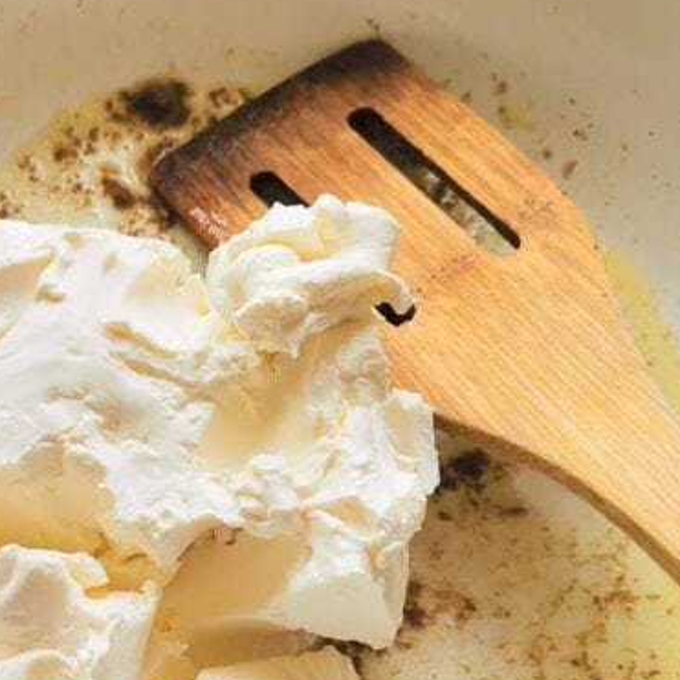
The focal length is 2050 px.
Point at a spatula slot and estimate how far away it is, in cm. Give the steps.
Location: (435, 184)
Opposite edges: (352, 112), (515, 250)
Apparent size = √((515 - 352)² + (250 - 112)²) = 214 px
True size ≈ 4.1 cm
Depth = focal length · true size / apparent size = 2050 · 4.1 / 214 = 39.3 cm
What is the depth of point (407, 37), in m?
0.396
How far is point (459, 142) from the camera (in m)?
0.381
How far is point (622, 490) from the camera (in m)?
0.344
